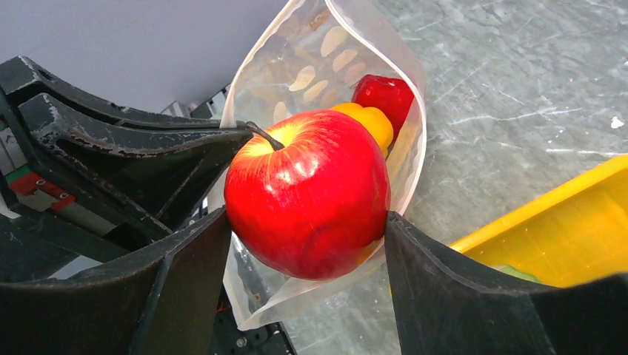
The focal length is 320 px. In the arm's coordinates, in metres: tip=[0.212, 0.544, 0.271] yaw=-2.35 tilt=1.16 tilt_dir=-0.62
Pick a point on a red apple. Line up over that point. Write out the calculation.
Red apple: pixel (308, 186)
Where the gripper would land: (307, 216)
Gap right in the picture ~ 0.011 m
Gap up in the picture ~ 0.007 m
Picture right, in the arm's axes = (cos(yaw), sin(yaw)) = (cos(-2.35), sin(-2.35)) = (-0.703, -0.711)
Picture up, in the arm's axes = (-sin(yaw), cos(yaw)) = (0.711, -0.703)
Move = gap right * picture right + gap up * picture up = 0.011 * (-0.703, -0.711) + 0.007 * (0.711, -0.703) = (-0.003, -0.013) m
Goal = tip + move = (0.212, 0.544) + (-0.003, -0.013) = (0.209, 0.531) m
Distance to move = sqrt((-0.003)**2 + (-0.013)**2) = 0.013 m
Lined up already (within 0.02 m)? 0.013 < 0.02, so yes
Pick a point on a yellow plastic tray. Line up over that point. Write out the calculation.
Yellow plastic tray: pixel (559, 239)
Where the gripper would land: (307, 216)
Gap right in the picture ~ 0.169 m
Gap up in the picture ~ 0.000 m
Picture right, in the arm's axes = (cos(yaw), sin(yaw)) = (cos(-2.35), sin(-2.35)) = (-0.703, -0.711)
Picture up, in the arm's axes = (-sin(yaw), cos(yaw)) = (0.711, -0.703)
Move = gap right * picture right + gap up * picture up = 0.169 * (-0.703, -0.711) + 0.000 * (0.711, -0.703) = (-0.119, -0.120) m
Goal = tip + move = (0.212, 0.544) + (-0.119, -0.120) = (0.093, 0.424) m
Distance to move = sqrt((-0.119)**2 + (-0.120)**2) = 0.169 m
Lined up already (within 0.02 m)? 0.169 >= 0.02, so no
